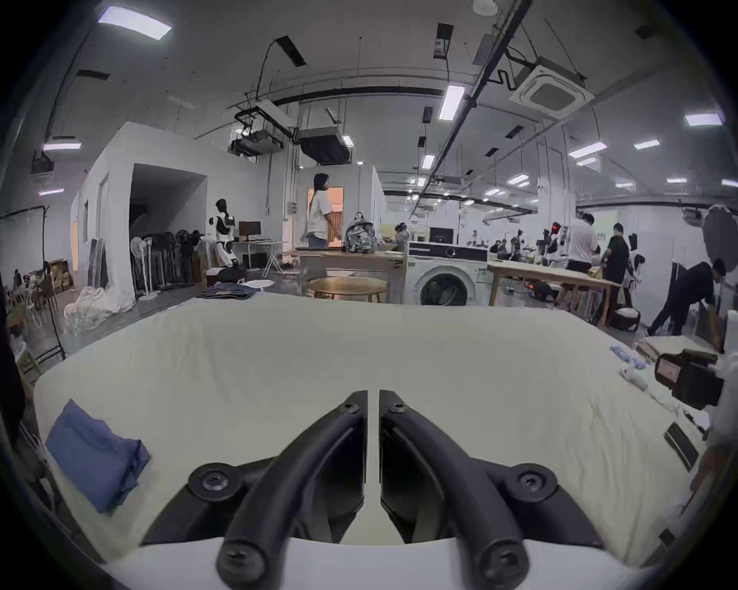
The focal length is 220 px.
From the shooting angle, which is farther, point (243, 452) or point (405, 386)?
point (405, 386)

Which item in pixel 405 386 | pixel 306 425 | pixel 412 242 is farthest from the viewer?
pixel 412 242

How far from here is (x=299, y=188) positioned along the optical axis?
6.04m

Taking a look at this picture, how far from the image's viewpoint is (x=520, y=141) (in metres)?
5.58

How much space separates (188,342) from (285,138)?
264.96 inches

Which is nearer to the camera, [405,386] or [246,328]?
[405,386]

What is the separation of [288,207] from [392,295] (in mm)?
5347

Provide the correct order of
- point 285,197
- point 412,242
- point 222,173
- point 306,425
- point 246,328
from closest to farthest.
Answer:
point 306,425 → point 246,328 → point 412,242 → point 222,173 → point 285,197

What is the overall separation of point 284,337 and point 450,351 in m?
0.48

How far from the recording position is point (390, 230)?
7353mm

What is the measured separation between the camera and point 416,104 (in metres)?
4.87

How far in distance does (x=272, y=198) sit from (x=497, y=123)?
7.62 m

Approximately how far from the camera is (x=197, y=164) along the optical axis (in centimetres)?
313.4

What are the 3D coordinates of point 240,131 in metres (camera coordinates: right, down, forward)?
(-3.378, -4.280, 3.999)

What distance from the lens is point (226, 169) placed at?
4003mm

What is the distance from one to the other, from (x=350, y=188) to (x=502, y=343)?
6.36 m

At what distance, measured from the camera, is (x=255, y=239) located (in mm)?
5171

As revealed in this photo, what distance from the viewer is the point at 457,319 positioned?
82.7 cm

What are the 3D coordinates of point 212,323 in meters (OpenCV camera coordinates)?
(-0.532, 0.095, 0.617)

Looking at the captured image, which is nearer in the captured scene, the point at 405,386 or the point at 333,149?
the point at 405,386

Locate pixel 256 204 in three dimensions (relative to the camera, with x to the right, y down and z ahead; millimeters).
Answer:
(-3184, -2564, 5301)

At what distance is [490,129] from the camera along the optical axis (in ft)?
17.95

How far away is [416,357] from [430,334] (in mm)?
165
